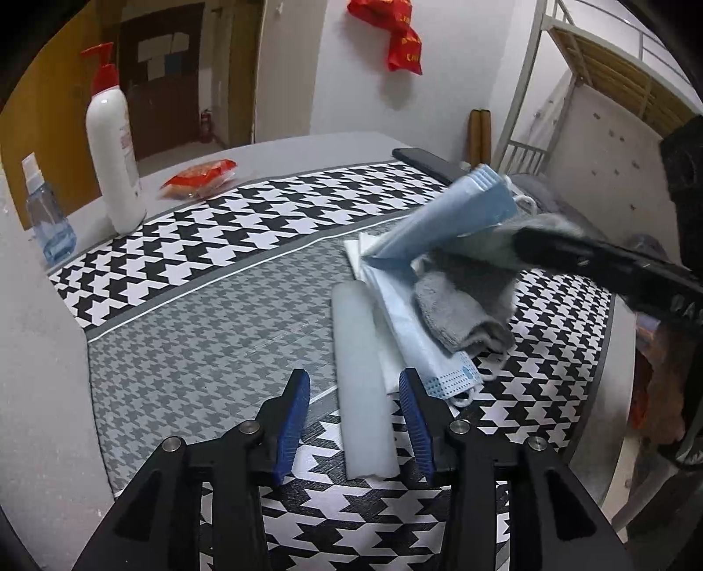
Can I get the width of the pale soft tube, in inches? approx. 0.9in
